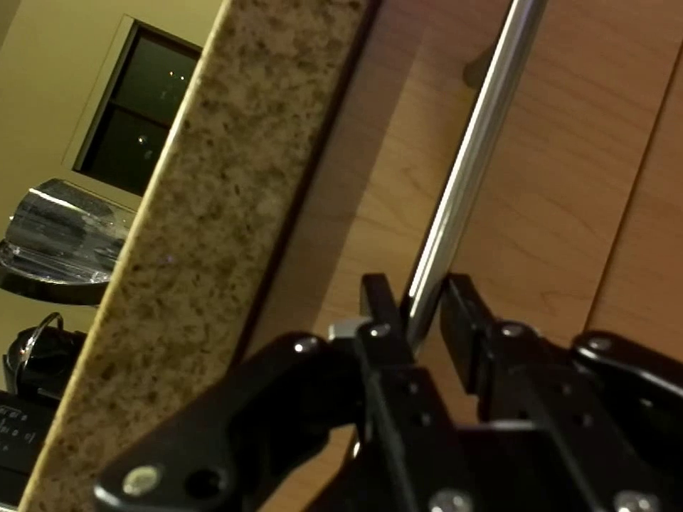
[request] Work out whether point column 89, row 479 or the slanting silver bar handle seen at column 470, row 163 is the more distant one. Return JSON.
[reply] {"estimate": "slanting silver bar handle seen at column 470, row 163"}
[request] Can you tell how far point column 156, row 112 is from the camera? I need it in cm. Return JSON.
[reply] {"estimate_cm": 431.0}
